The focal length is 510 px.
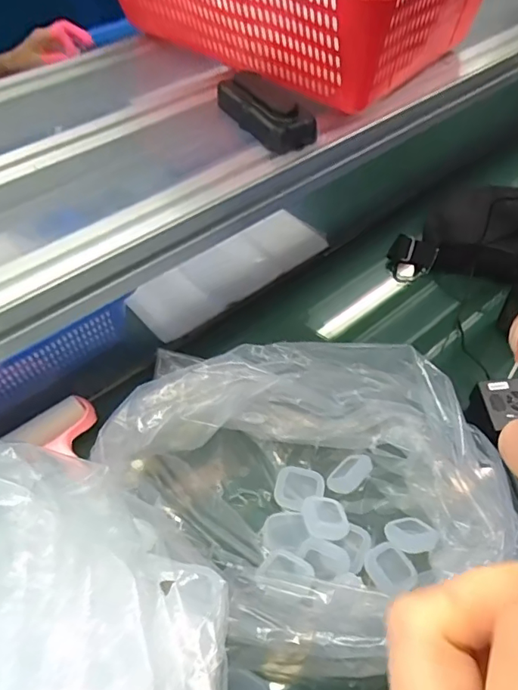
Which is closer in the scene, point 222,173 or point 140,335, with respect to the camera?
point 222,173

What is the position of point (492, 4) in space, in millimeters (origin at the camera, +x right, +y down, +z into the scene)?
(334, -472, 758)

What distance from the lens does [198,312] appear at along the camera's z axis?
815 mm

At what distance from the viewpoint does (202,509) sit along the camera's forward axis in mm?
574

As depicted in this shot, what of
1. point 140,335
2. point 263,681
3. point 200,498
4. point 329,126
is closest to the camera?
point 263,681

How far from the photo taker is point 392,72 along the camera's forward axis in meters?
0.508

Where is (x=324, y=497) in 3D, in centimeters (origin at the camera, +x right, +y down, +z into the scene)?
(7.5, 17.7, 56.3)

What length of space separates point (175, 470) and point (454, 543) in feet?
1.046

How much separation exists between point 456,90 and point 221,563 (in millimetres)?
561

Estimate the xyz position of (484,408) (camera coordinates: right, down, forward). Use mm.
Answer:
(287, 83, 615)

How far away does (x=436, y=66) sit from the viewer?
59.0cm

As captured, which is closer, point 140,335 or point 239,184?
point 239,184

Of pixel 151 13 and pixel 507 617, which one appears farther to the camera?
pixel 151 13

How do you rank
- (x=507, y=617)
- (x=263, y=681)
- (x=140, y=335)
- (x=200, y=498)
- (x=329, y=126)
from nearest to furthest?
(x=507, y=617)
(x=263, y=681)
(x=329, y=126)
(x=200, y=498)
(x=140, y=335)

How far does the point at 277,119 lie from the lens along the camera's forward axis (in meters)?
0.484

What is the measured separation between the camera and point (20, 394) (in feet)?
2.218

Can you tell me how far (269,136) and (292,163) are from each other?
0.029 metres

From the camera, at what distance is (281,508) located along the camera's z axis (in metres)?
0.563

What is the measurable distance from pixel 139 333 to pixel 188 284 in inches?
4.06

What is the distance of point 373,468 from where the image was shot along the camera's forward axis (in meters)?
0.567

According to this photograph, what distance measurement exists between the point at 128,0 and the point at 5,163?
25.4 centimetres

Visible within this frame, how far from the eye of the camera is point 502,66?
0.628 m

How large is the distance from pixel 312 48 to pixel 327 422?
35.9 centimetres
